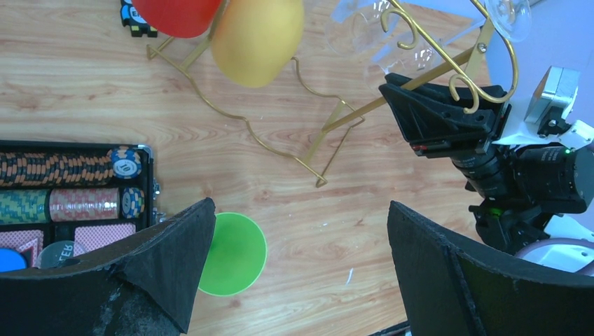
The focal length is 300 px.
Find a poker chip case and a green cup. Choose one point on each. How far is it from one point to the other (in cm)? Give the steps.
Poker chip case: at (79, 188), depth ≈ 37.3 cm
Green cup: at (236, 259), depth ≈ 34.3 cm
Difference across the image ≈ 21.7 cm
Depth difference = 37.3 - 34.3 = 3.0 cm
Straight-line distance = √(difference across the image² + depth difference²) = √(21.7² + 3.0²) = 21.9 cm
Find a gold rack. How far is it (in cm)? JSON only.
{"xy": [471, 57], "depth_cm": 25.7}
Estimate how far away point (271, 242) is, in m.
0.498
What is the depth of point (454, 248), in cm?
8.8
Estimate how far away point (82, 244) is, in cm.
36.9
